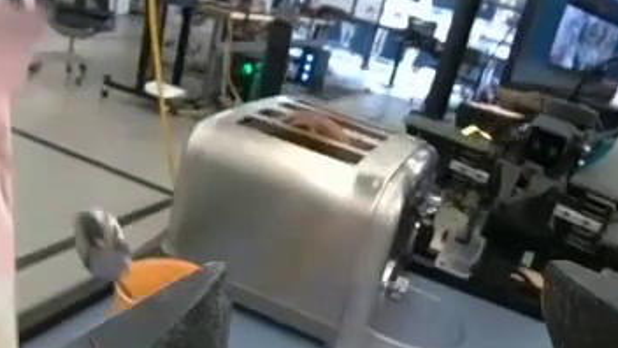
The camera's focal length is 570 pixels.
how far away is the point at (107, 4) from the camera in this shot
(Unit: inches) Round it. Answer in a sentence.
The point at (107, 4) lies at roughly 149 inches from the camera.
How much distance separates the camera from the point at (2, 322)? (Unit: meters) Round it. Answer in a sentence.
The point at (2, 322) appears at a camera distance of 0.25 meters.
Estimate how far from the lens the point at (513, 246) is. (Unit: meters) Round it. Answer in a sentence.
In camera coordinates, the point at (513, 246) has a depth of 0.79 meters.
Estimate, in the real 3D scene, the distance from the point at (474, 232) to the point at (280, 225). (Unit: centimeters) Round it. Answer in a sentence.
The actual distance between the point at (474, 232) and the point at (280, 225) is close to 38 centimeters.
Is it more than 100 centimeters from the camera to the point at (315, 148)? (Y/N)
N
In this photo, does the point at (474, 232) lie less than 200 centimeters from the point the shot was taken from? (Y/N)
Y
